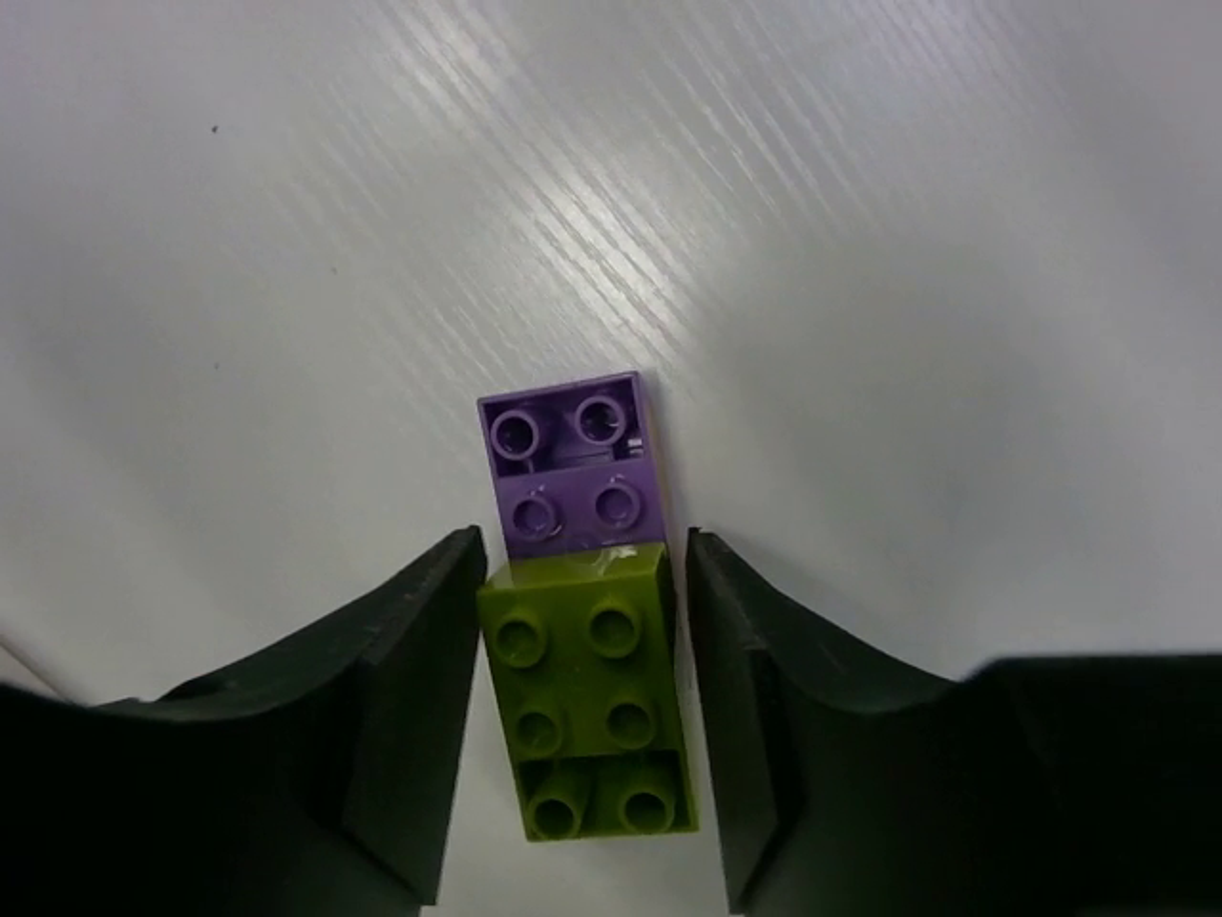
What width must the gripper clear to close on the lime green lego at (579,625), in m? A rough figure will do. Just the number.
0.03

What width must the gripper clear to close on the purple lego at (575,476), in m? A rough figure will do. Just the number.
0.03

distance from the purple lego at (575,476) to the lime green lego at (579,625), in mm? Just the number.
29

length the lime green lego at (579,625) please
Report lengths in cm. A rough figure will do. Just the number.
5

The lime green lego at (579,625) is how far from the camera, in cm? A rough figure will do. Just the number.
13

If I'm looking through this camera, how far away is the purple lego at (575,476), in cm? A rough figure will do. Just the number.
14

